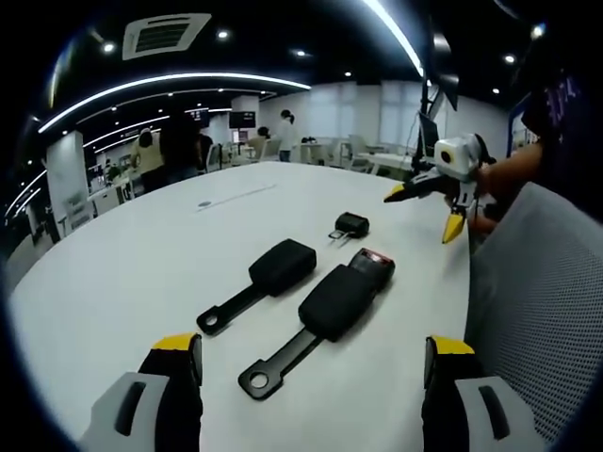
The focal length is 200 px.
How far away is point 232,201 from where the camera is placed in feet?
1.642

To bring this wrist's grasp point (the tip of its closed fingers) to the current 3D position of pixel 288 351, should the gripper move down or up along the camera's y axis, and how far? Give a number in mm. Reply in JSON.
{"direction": "down", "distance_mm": 43}

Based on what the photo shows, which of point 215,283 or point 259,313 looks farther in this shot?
point 215,283

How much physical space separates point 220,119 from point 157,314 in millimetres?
6426

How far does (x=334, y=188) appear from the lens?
59.5cm

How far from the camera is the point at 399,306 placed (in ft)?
0.685

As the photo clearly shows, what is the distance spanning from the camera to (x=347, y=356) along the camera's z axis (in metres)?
0.159

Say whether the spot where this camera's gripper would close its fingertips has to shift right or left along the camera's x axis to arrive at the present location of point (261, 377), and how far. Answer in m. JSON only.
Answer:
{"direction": "left", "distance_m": 0.044}

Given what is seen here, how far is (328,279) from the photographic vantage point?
0.204 meters

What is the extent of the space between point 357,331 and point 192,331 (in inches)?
6.84

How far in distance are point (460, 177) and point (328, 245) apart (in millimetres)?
247

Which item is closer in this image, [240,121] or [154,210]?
[154,210]

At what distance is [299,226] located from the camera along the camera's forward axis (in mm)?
376

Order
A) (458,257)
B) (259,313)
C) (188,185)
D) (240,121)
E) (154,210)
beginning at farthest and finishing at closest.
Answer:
(240,121) > (188,185) > (154,210) > (458,257) > (259,313)

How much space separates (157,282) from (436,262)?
435 millimetres

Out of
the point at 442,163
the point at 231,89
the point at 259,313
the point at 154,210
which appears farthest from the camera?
the point at 231,89

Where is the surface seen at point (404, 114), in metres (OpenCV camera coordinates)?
(2.115, -2.789, 3.447)

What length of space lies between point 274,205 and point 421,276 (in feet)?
1.151

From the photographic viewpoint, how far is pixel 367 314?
20.3cm

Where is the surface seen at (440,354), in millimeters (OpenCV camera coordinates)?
(64, 56, 70)

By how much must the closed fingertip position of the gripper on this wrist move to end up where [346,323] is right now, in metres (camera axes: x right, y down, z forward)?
(0.030, 0.019, 0.055)

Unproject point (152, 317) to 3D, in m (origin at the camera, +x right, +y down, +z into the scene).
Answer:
(-0.192, 0.095, 0.173)

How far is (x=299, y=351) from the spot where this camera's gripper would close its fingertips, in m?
0.063

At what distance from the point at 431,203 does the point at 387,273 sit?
43.5 centimetres

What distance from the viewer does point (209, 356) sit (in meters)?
0.149

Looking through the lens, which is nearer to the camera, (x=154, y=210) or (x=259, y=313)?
(x=259, y=313)

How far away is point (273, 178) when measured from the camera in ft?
2.321
